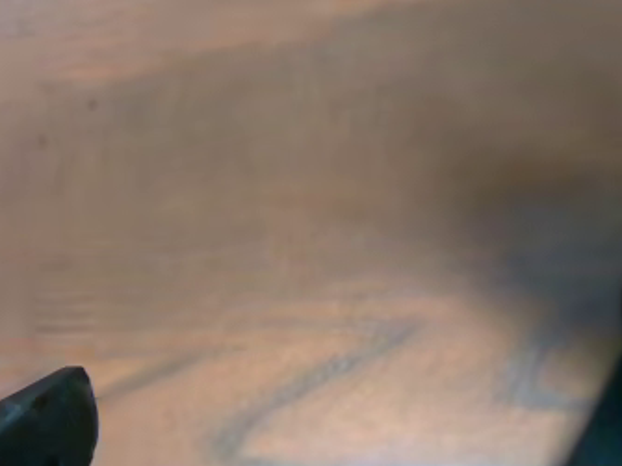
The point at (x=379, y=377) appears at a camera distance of 27.8 centimeters.
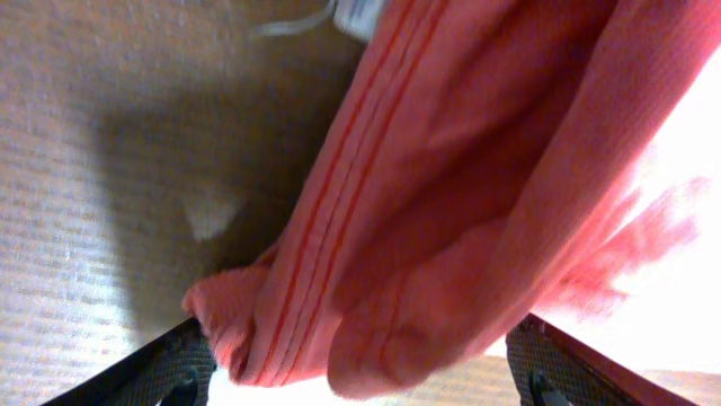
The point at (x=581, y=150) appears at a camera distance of 7.3 centimeters.
